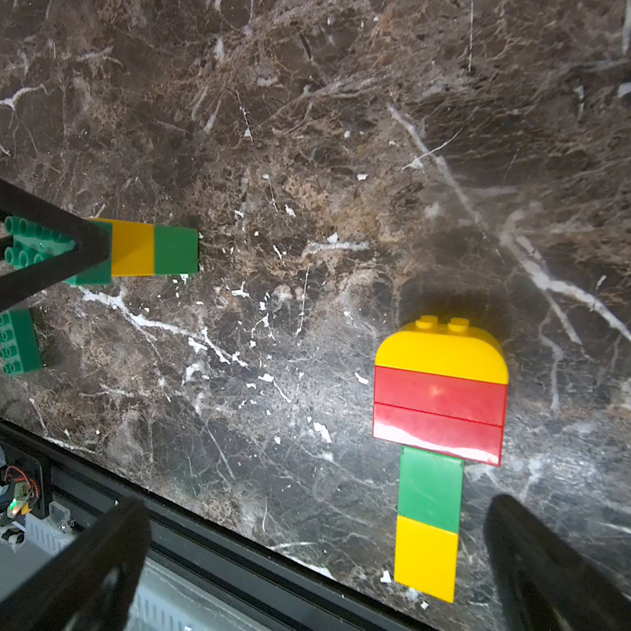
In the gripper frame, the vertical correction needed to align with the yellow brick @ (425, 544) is 0.10 m down.
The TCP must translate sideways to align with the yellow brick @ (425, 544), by 0.06 m to the right.
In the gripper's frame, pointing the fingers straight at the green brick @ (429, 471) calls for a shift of 0.06 m to the right and 0.06 m down.
